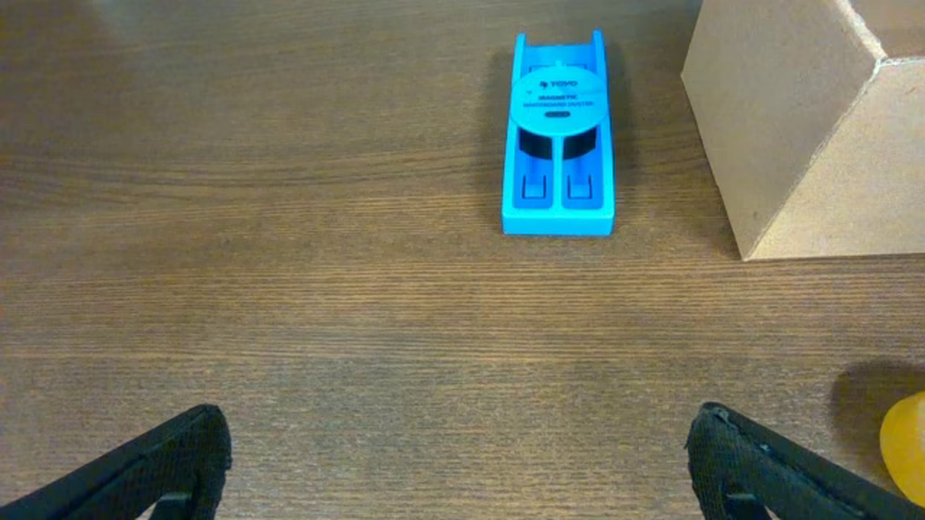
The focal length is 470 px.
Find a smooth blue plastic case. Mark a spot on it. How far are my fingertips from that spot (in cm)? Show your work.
Where the fingertips would meet: pixel (458, 427), depth: about 9.5 cm
Smooth blue plastic case: pixel (560, 192), depth: about 22.3 cm
Forward = object depth - fingertip depth = 22.3 - 9.5 = 12.8 cm
Right of the fingertips: about 4.7 cm
Down from the fingertips: about -6.6 cm
Distance = sqrt(forward^2 + right^2 + down^2) = sqrt(12.8^2 + 4.7^2 + (-6.6)^2) = 15.1 cm
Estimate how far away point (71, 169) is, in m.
0.320
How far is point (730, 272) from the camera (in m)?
0.212
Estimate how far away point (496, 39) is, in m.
0.327
